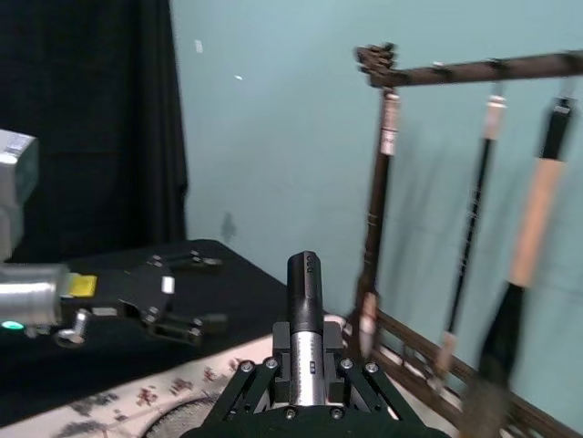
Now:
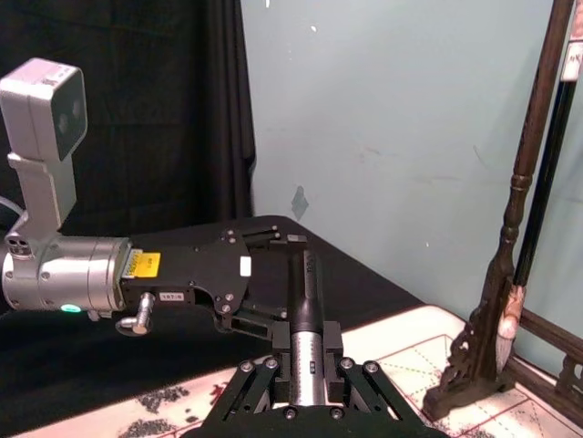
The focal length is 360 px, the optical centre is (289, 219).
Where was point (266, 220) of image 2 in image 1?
[194, 244]
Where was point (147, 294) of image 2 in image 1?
[82, 310]
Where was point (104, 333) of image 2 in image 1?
[35, 352]
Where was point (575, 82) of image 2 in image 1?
[392, 156]
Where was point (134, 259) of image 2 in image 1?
[72, 281]
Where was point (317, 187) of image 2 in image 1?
[243, 214]
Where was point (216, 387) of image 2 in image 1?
[143, 391]
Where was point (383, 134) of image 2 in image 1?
[295, 172]
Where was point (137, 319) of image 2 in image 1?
[74, 331]
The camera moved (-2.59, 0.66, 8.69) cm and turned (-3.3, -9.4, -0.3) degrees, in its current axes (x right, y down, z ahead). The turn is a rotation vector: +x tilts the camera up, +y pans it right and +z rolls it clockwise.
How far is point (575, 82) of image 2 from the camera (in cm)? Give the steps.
Match in image 1: (392, 156)
Lens distortion: small
With the camera's turn undone = (392, 156) rotated by (3.3, 9.4, 0.3) degrees = (462, 130)
Disparity in x = 462 - 575 = -113 px
Pixels from centre = 462 - 289 = 173 px
Depth = (focal length * move right - pixels from centre * move ahead) / disparity = (360 * (-2.59) - 173 * 8.69) / (-113) = (-932.4 - 1503.37) / (-113) = -2435.77 / (-113) = 21.6 cm
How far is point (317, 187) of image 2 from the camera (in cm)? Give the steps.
Match in image 1: (243, 214)
Lens distortion: small
With the camera's turn undone = (243, 214) rotated by (3.3, 9.4, 0.3) degrees = (302, 193)
Disparity in x = 302 - 317 = -15 px
Pixels from centre = 302 - 289 = 13 px
Depth = (focal length * move right - pixels from centre * move ahead) / disparity = (360 * (-2.59) - 13 * 8.69) / (-15) = (-932.4 - 112.97) / (-15) = -1045.37 / (-15) = 69.7 cm
